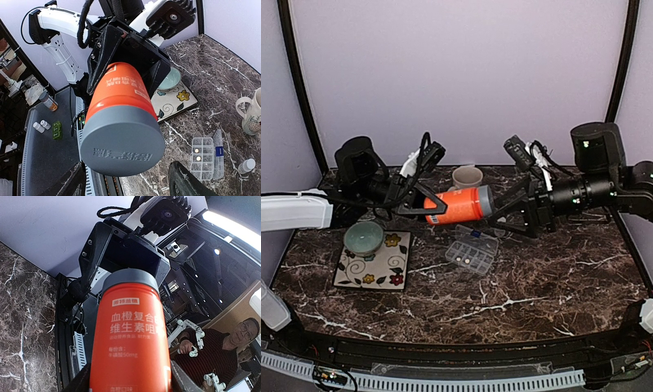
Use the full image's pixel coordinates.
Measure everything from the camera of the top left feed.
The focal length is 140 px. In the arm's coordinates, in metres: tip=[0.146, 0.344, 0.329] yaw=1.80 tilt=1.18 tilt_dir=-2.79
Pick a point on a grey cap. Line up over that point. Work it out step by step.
Grey cap: pixel (122, 140)
Spot straight below the gripper: (127, 169)
Gap right in the image ≈ 0.009 m (as if seen from straight overhead; perspective puts the point's pixel left of the landing spot)
Gap up in the image ≈ 0.006 m
Image right, in the arm's axes = (cos(yaw), sin(yaw)) = (cos(1.80), sin(1.80)) = (-0.227, 0.974)
Image up, in the arm's axes = (-sin(yaw), cos(yaw)) = (-0.974, -0.227)
Move = gap right · image right + gap up · image up = 0.009 · (-0.227, 0.974) + 0.006 · (-0.974, -0.227) = (-0.008, 0.007) m
Target = tip + move = (0.146, 0.344) + (-0.008, 0.007) = (0.138, 0.351) m
Length of the move = √((-0.008)² + 0.007²) = 0.011 m
Lined up already (within 0.02 m)? 0.011 < 0.02, so yes
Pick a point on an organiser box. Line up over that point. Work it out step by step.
Organiser box: pixel (202, 163)
Spot straight below the gripper: (127, 169)
Gap right in the image ≈ 0.128 m
Gap up in the image ≈ 0.055 m
Image right, in the arm's axes = (cos(yaw), sin(yaw)) = (cos(1.80), sin(1.80)) = (-0.227, 0.974)
Image up, in the arm's axes = (-sin(yaw), cos(yaw)) = (-0.974, -0.227)
Move = gap right · image right + gap up · image up = 0.128 · (-0.227, 0.974) + 0.055 · (-0.974, -0.227) = (-0.083, 0.112) m
Target = tip + move = (0.146, 0.344) + (-0.083, 0.112) = (0.063, 0.456) m
Length of the move = √((-0.083)² + 0.112²) = 0.139 m
Lined up already (within 0.02 m)? 0.139 ≥ 0.02, so no
